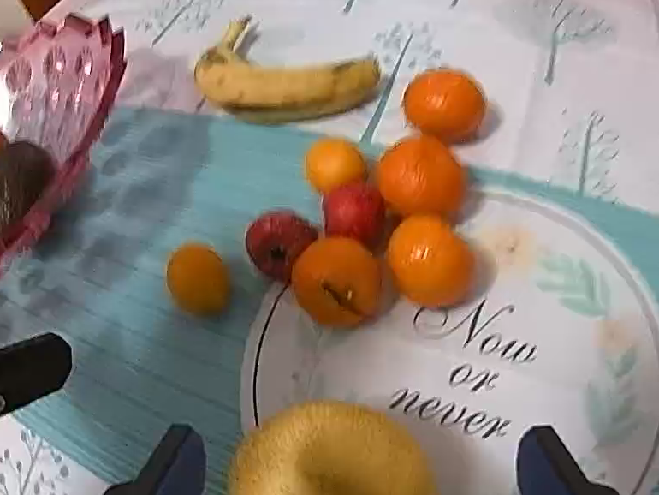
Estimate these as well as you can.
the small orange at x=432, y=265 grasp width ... 4 centimeters
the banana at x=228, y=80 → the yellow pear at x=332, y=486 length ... 26 centimeters
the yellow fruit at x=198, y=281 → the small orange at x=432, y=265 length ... 11 centimeters
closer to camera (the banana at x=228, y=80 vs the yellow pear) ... The yellow pear
